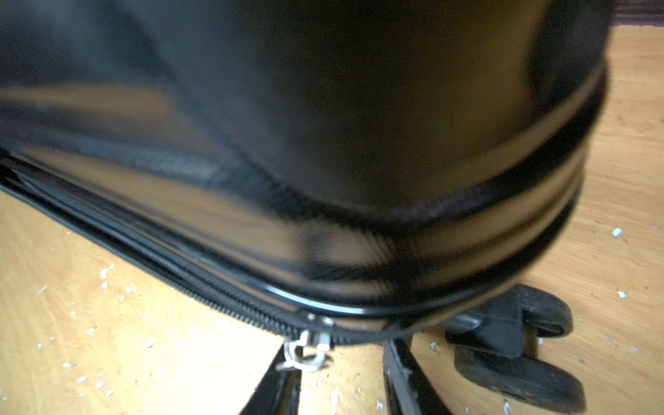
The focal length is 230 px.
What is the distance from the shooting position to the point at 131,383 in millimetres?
171

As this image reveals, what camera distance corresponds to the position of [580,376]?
129 mm

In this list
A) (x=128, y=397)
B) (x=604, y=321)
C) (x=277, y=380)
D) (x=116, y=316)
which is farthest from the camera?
(x=116, y=316)

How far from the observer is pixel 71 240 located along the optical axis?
0.264 meters

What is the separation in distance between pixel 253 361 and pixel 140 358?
0.095 meters

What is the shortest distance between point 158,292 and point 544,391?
267mm

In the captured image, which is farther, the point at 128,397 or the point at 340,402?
the point at 128,397

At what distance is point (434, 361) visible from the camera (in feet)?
0.474

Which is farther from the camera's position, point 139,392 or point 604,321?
point 139,392

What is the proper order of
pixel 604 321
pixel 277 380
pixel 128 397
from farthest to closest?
pixel 128 397 > pixel 604 321 > pixel 277 380

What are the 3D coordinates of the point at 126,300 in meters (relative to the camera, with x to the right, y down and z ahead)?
(-0.187, 0.079, 0.210)

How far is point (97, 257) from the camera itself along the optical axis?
24.4 centimetres

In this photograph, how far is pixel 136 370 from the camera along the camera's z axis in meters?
0.175

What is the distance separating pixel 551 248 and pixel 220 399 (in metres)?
0.250

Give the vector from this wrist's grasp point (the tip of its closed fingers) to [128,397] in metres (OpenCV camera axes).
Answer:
(-0.147, 0.077, 0.071)

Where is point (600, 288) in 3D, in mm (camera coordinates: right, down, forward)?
(174, 50, 151)

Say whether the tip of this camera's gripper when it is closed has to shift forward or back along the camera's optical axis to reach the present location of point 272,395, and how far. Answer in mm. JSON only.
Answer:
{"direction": "back", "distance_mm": 30}

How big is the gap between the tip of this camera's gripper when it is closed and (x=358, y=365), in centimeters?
7.4

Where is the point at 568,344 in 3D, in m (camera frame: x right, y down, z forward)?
(0.140, 0.077, 0.138)

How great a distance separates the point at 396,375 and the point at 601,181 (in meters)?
0.243

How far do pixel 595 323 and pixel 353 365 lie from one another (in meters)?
0.149

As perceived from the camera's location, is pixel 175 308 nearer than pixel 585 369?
No

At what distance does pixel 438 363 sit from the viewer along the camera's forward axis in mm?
144

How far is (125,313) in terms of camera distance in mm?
203

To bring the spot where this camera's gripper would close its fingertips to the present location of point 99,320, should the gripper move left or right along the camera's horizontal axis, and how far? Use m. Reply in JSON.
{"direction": "left", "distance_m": 0.205}

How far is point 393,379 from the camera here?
0.077 m
